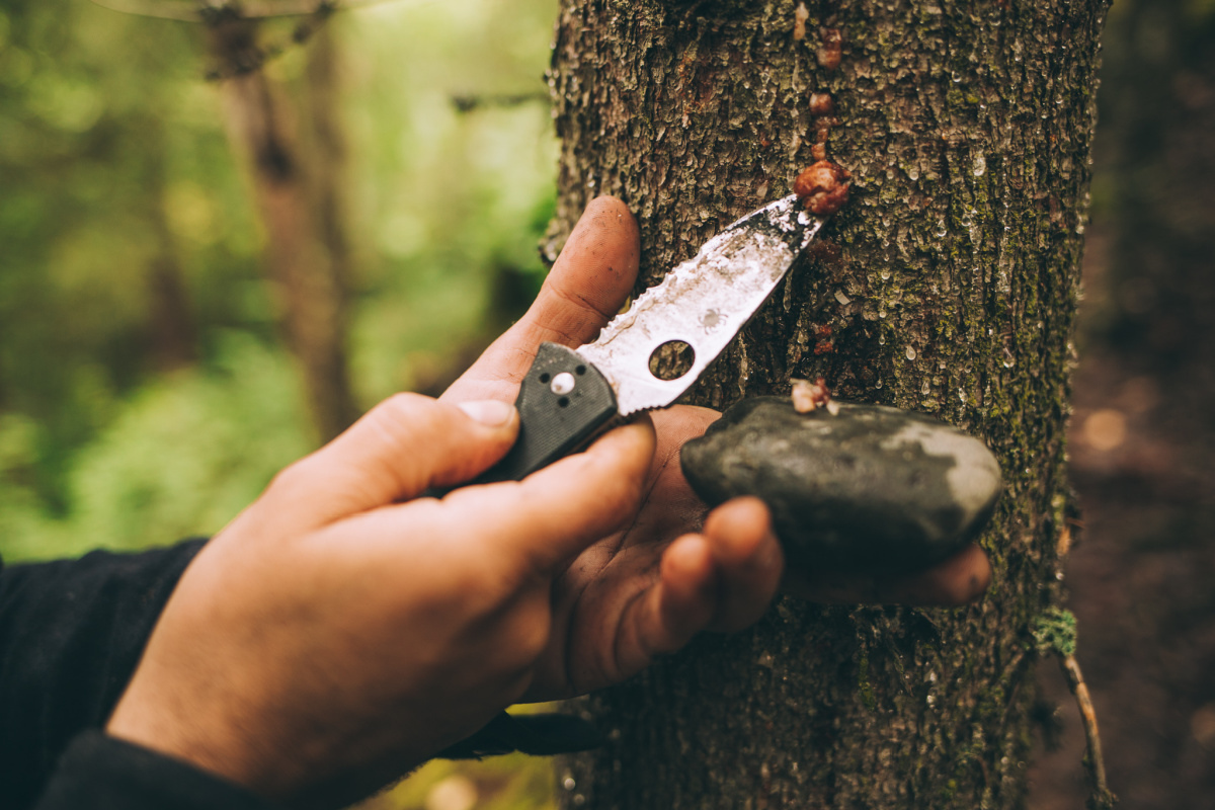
**I need the length of the gray stone.
Options: 3.2 inches | 6.9 inches**
3.2 inches

**Depth-wise, which is further back, the folding knife or the gray stone?
Options: the gray stone | the folding knife**
the folding knife

**narrower than 0.6 inches, the folding knife?
Options: No | Yes**
No

